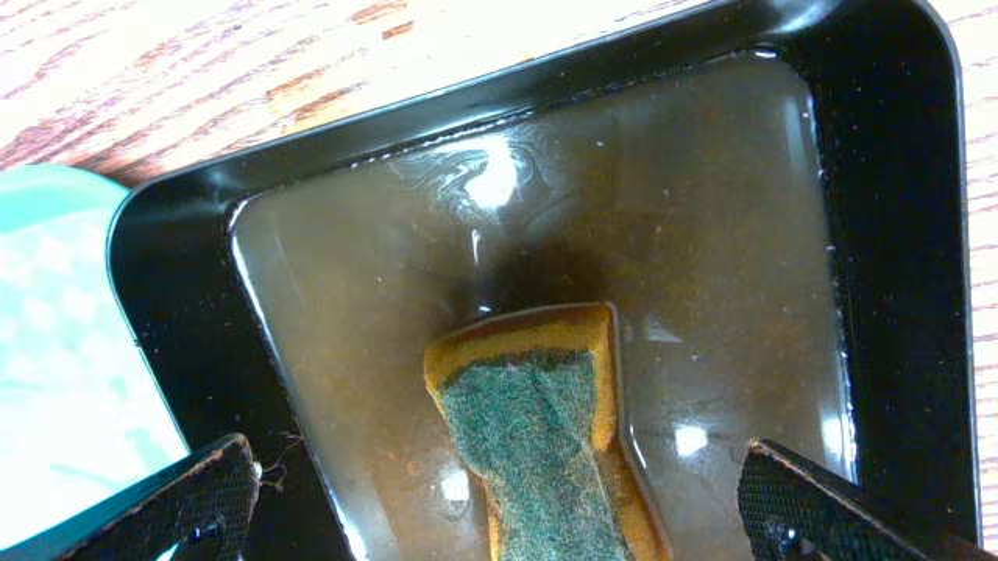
1. To slide the black tray at pixel 867,49 to the nearest side edge of the photo, which way should it move, right or left?
Right
2. Would tapping the black tray at pixel 867,49 from the right move it closer to the middle of the image?
Yes
